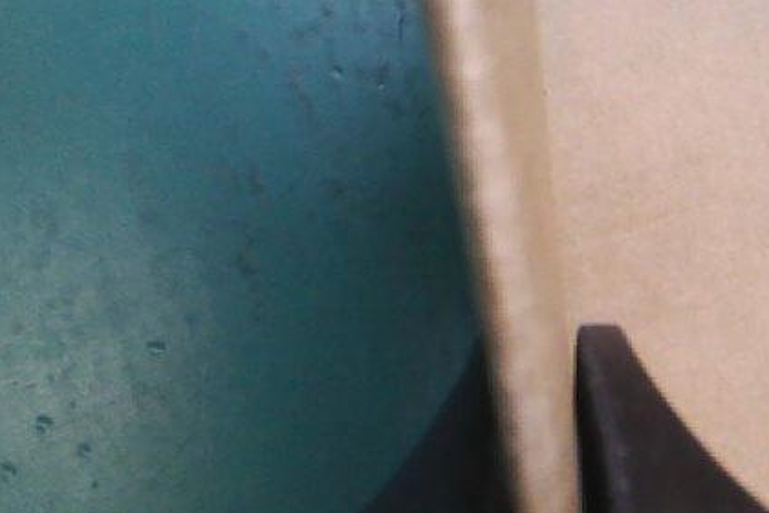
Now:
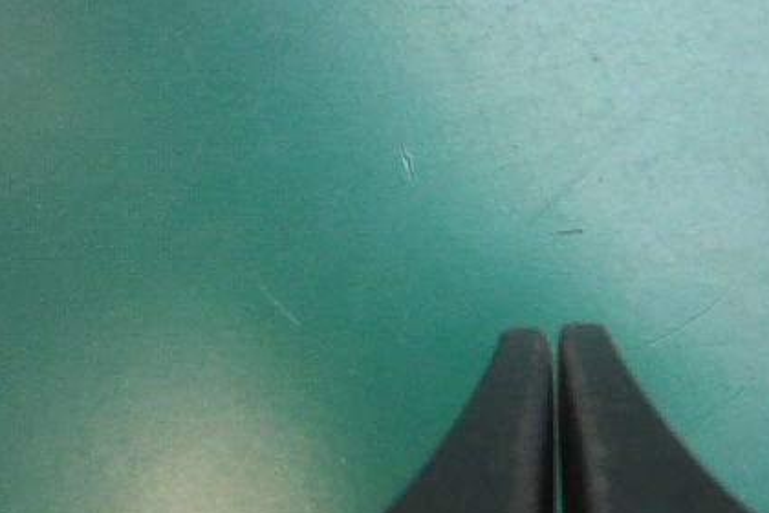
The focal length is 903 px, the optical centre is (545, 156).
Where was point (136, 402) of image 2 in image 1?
out of view
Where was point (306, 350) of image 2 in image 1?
out of view
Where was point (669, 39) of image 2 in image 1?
out of view
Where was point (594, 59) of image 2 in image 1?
out of view
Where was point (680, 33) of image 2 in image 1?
out of view
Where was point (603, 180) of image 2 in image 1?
out of view
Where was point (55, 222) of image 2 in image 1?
out of view
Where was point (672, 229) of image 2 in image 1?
out of view
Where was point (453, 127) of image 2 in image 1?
out of view
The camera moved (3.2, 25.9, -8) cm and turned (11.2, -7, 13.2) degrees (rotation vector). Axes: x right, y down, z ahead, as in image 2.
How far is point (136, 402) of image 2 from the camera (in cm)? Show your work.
Same point in image 1: out of view, so can't triangulate
Depth ≈ 25.6 cm
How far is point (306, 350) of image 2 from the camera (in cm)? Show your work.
Same point in image 1: out of view, so can't triangulate
Depth ≈ 25.6 cm
